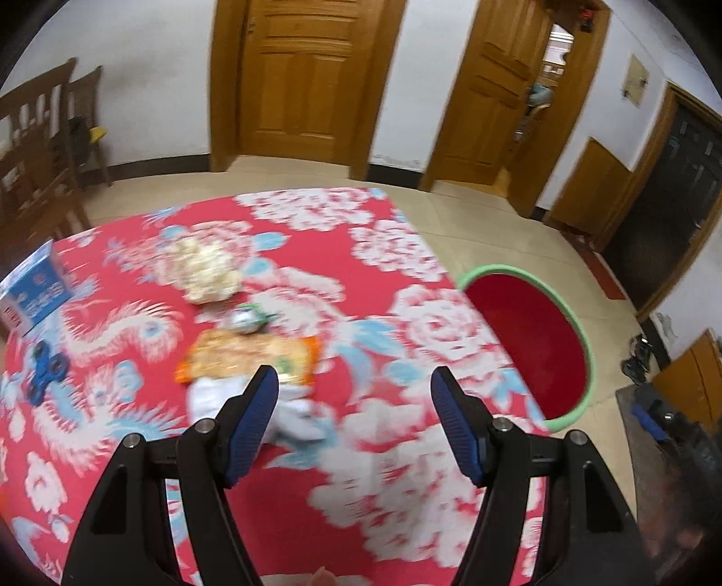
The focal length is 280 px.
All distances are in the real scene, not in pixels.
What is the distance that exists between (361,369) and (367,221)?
207 mm

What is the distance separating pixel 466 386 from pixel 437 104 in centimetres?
159.9

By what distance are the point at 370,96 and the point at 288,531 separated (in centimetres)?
165.4

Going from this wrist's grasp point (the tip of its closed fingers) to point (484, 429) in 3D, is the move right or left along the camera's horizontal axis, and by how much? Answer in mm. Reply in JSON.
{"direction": "right", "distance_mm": 40}

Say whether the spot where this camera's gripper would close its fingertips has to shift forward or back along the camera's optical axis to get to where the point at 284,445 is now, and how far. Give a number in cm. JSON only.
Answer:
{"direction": "forward", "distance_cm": 3.5}

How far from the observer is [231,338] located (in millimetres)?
188

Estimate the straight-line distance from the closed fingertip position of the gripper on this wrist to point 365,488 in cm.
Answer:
9.6

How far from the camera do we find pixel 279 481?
148 millimetres

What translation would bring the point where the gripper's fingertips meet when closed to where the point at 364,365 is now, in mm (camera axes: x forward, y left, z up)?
(86, -5, -19)

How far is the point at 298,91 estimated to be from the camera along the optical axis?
1.34 meters

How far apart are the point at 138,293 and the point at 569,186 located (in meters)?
2.51

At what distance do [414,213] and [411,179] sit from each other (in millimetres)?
325

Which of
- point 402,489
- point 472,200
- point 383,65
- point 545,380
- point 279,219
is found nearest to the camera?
point 402,489

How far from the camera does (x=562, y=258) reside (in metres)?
1.60

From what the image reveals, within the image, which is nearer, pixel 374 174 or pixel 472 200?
pixel 374 174

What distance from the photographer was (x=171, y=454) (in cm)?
6.0

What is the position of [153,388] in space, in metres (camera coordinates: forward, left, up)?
(0.165, 0.159, -0.071)

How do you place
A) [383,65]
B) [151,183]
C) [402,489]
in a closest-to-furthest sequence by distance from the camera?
[402,489], [383,65], [151,183]

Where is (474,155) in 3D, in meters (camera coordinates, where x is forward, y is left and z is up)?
(1.820, -0.911, 1.117)

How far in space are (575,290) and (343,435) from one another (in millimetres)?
1859

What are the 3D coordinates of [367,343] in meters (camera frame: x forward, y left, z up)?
(0.231, -0.008, -0.038)

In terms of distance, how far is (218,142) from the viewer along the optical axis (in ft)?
4.41

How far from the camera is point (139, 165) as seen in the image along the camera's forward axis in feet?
4.22

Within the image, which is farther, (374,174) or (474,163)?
(474,163)

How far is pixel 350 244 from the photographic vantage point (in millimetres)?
313

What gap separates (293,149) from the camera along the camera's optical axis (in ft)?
5.41

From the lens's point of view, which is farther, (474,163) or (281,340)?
(474,163)
